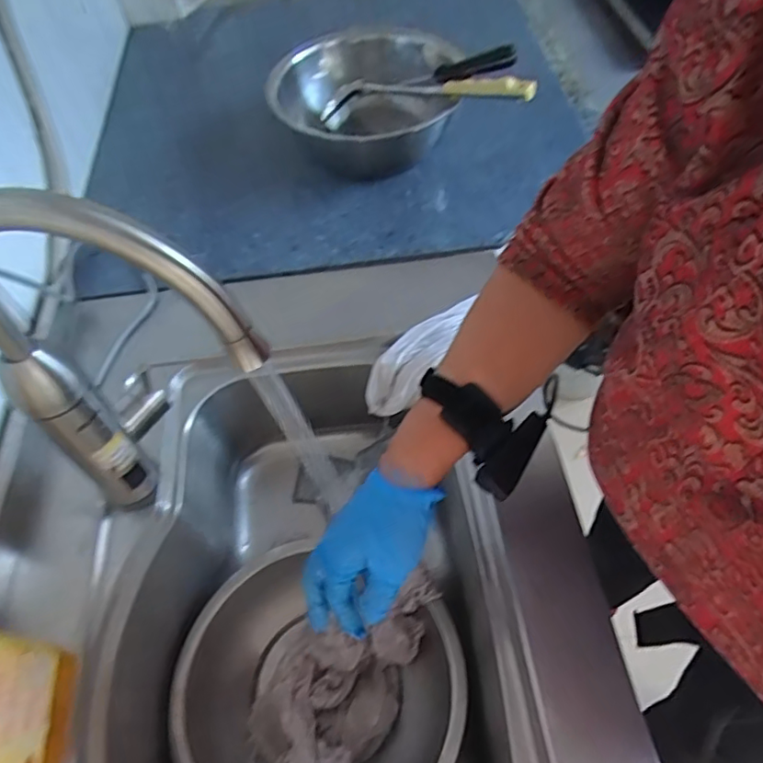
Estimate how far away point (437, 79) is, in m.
0.830
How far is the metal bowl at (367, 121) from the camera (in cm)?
89.2
